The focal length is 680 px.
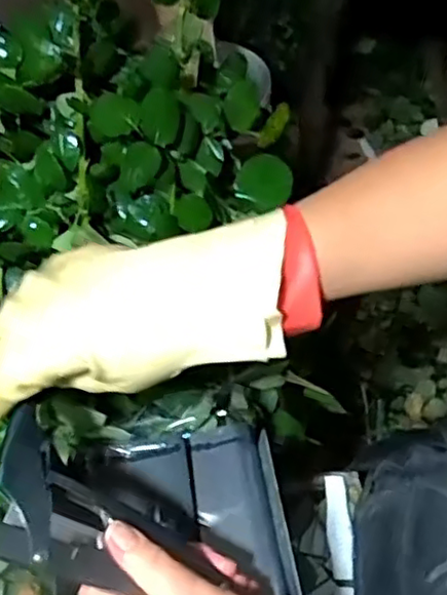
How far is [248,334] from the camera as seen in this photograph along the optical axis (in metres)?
0.366

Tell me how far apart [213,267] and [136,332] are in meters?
0.054

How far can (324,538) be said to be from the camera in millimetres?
585

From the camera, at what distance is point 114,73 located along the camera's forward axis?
31.50 inches

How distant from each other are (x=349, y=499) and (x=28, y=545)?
1.102 ft

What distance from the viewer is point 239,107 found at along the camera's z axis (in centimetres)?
70.5

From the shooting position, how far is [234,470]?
1.577 feet

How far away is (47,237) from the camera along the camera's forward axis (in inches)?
24.64

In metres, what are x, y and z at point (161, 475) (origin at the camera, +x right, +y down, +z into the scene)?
(-0.045, 0.130, 0.476)

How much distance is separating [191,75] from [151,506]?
48.7 cm

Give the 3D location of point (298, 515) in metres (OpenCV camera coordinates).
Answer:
(0.069, 0.202, 0.605)

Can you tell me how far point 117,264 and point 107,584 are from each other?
0.181m

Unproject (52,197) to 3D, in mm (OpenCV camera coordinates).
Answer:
(-164, -93, 658)

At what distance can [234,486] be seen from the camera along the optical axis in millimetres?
474

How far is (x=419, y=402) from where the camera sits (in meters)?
1.417

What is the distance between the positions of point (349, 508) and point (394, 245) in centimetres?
30.1

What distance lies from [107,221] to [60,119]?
5.29 inches

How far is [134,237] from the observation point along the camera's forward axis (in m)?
0.640
